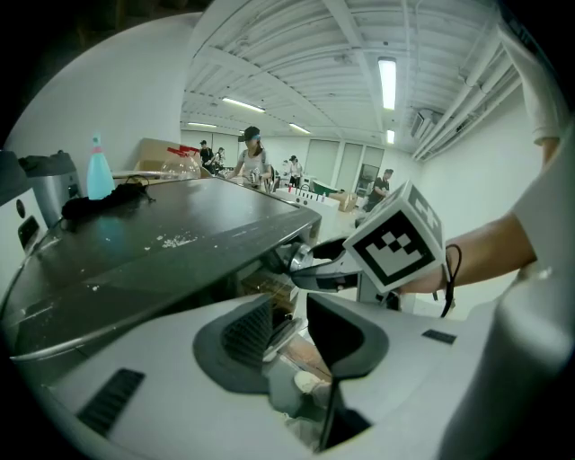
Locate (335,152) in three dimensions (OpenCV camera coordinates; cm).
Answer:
(193.7, -308.1, 496.9)

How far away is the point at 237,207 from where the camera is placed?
25.5 cm

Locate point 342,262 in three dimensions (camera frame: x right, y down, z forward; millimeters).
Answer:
(64, 42, 149)

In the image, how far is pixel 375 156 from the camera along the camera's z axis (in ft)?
14.158

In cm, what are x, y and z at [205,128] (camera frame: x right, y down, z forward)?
(-361.2, -433.0, 454.9)

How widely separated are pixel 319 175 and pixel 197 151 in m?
5.490

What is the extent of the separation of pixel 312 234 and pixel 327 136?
6.185 metres

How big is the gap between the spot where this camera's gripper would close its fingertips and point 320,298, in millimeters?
23

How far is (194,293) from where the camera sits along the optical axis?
0.089 m

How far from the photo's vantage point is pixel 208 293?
0.100 meters

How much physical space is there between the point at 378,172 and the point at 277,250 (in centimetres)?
579.9

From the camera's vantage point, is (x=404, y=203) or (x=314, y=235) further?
(x=314, y=235)

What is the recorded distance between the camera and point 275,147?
18.934ft

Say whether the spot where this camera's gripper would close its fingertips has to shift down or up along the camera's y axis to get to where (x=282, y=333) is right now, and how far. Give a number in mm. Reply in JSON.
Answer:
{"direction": "down", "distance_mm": 161}

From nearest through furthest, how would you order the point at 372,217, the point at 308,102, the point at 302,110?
the point at 372,217
the point at 308,102
the point at 302,110

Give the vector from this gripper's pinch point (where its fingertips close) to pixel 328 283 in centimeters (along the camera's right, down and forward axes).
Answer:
(4.1, 1.6, 4.5)

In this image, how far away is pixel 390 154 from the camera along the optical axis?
3.931 meters

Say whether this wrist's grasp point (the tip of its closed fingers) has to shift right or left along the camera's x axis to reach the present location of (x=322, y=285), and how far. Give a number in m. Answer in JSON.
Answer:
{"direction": "right", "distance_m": 0.035}

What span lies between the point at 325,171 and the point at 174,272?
601.7 cm

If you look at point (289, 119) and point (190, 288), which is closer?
point (190, 288)

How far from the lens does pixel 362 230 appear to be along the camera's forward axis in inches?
4.05

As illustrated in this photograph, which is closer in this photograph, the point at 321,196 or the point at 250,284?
the point at 250,284

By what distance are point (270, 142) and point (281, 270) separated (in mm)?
6957

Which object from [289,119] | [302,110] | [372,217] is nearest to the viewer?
[372,217]

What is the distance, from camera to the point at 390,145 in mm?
3788

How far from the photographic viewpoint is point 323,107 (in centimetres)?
273.5

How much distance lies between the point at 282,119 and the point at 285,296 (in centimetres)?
560.6
